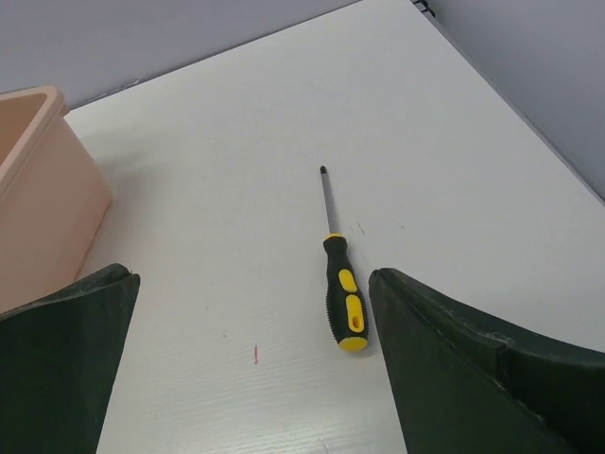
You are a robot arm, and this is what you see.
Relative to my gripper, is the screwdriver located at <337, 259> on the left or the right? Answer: Right for the screwdriver located at <337, 259>.
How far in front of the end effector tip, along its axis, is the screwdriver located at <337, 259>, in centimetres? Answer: Around 11.3 cm to go.
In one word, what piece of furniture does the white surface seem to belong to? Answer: Table
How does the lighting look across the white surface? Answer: It is fairly even and soft, with a faint shine toward the bottom of the photo.
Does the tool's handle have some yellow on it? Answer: Yes, it does.
